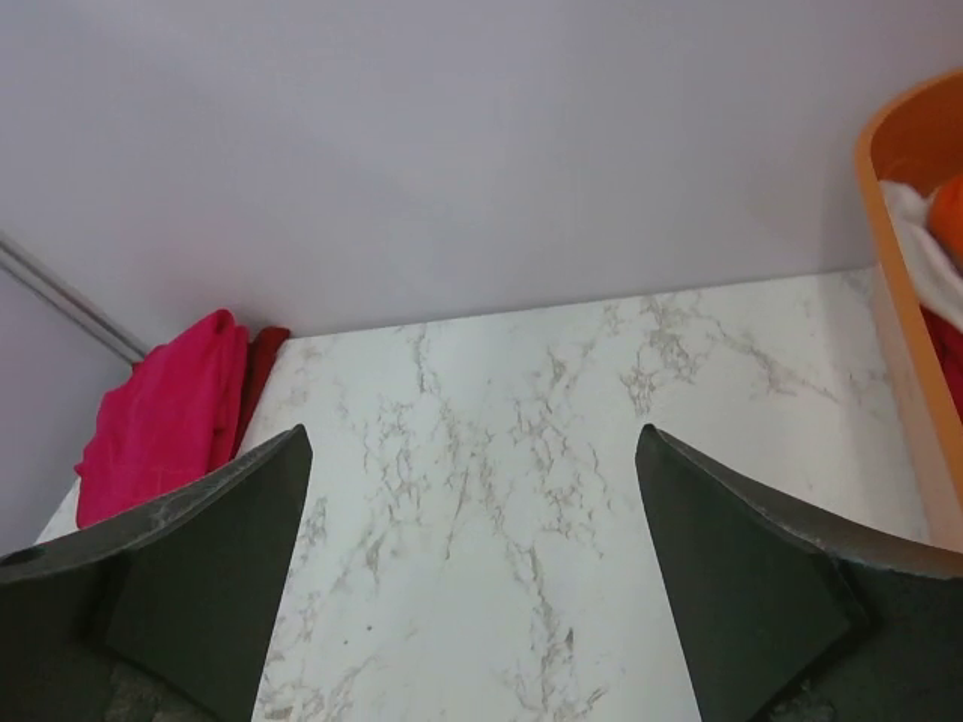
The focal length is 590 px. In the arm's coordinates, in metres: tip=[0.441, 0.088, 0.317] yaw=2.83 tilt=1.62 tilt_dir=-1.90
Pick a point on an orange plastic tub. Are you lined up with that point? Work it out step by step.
Orange plastic tub: at (911, 143)
Going straight down, the gripper lands at: (669, 711)
Gap right in the picture ≈ 0.235 m
Gap up in the picture ≈ 0.262 m
Picture right, in the arm's axes = (cos(yaw), sin(yaw)) = (cos(2.83), sin(2.83)) = (-0.952, 0.307)
Picture up, in the arm's axes = (-sin(yaw), cos(yaw)) = (-0.307, -0.952)
Move = gap right * picture right + gap up * picture up = 0.235 * (-0.952, 0.307) + 0.262 * (-0.307, -0.952) = (-0.304, -0.177) m
Target = tip + move = (0.441, 0.088) + (-0.304, -0.177) = (0.137, -0.089) m
Length of the move = sqrt((-0.304)^2 + (-0.177)^2) = 0.352 m
Lined up (within 0.02 m)? 0.352 >= 0.02, so no
